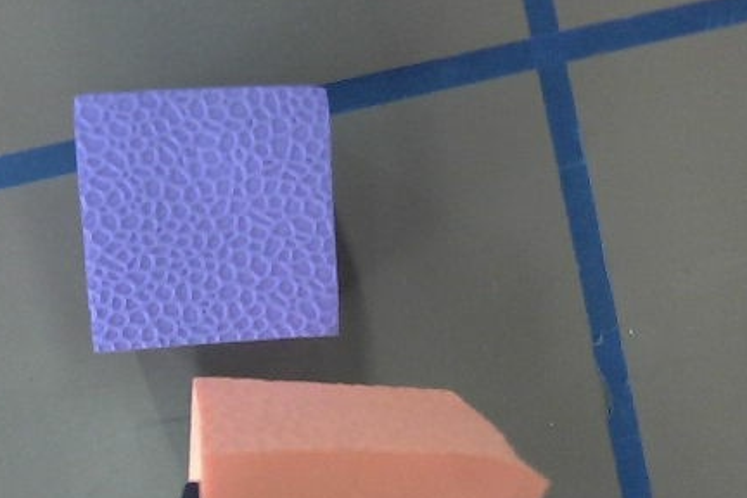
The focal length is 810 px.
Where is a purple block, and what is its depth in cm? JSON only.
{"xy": [203, 184], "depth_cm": 18.9}
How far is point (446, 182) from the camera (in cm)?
25.7
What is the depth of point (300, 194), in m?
0.19
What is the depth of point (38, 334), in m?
0.25
